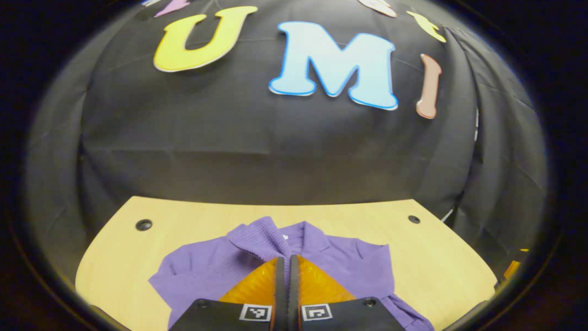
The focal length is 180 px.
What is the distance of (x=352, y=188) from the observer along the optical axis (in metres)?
0.578

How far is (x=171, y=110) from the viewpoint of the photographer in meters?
0.408

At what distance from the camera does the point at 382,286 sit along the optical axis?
22.3 cm

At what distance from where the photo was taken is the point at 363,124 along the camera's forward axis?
475mm

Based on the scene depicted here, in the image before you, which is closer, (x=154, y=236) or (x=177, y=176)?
(x=154, y=236)

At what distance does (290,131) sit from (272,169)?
137 mm

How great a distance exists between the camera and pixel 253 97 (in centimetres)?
43.3

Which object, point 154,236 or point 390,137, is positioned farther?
point 390,137

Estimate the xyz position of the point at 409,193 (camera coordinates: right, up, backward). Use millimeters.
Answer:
(502, -126, -630)

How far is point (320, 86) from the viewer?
42.8cm

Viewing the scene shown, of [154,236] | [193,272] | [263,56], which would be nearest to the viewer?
[193,272]

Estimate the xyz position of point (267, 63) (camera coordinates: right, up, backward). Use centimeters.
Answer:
(-6.7, 31.4, -39.7)

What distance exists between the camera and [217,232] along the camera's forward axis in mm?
391

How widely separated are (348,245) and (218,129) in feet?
1.598

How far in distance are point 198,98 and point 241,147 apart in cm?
21.1

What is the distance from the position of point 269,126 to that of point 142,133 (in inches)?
17.25

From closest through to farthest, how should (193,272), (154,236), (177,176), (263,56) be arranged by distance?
(193,272), (154,236), (263,56), (177,176)

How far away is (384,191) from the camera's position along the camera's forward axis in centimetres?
60.6

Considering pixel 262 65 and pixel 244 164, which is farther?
pixel 244 164

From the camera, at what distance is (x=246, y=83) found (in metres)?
0.417

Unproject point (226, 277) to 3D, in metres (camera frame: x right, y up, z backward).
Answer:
(-0.122, -0.231, -0.241)

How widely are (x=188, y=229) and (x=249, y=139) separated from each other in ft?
1.076

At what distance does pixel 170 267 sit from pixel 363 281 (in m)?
0.387
